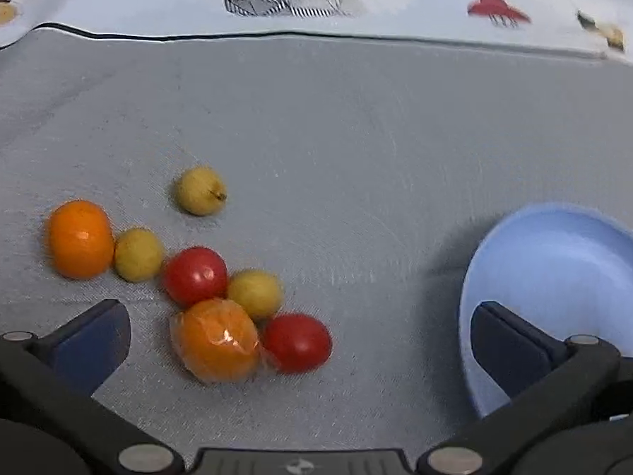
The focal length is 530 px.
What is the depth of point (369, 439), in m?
0.236
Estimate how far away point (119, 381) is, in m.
0.227
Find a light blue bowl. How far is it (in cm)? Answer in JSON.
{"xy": [563, 266], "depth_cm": 31.8}
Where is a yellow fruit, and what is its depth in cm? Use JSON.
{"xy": [139, 253], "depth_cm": 25.0}
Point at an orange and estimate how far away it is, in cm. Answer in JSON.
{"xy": [80, 237], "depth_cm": 23.4}
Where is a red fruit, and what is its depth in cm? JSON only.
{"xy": [296, 342], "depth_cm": 24.0}
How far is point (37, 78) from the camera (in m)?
0.316
